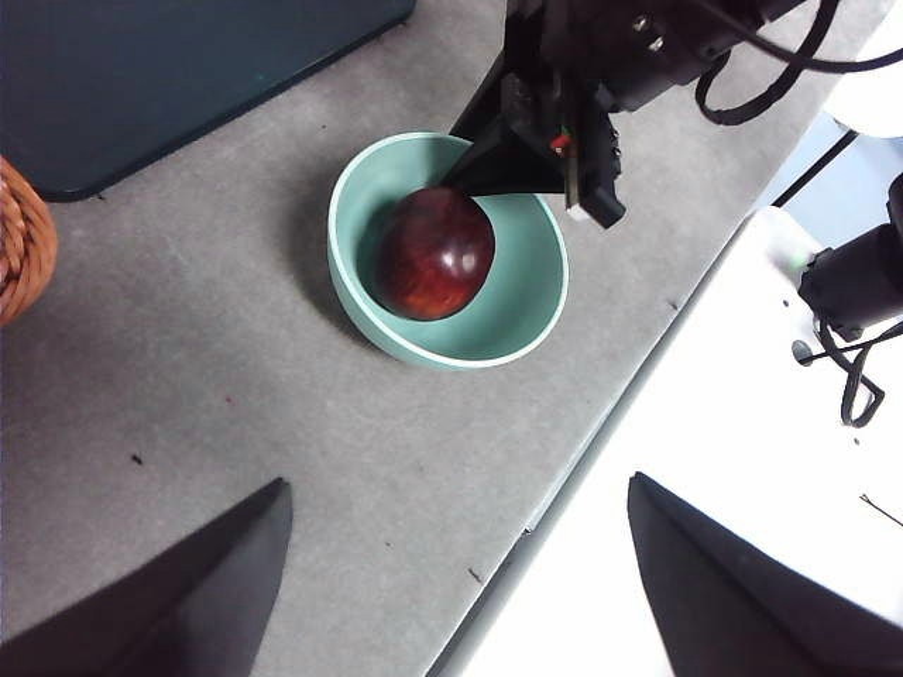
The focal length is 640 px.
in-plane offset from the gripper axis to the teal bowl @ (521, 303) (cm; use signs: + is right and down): 2.9, 2.6
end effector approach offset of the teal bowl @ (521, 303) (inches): 8.1
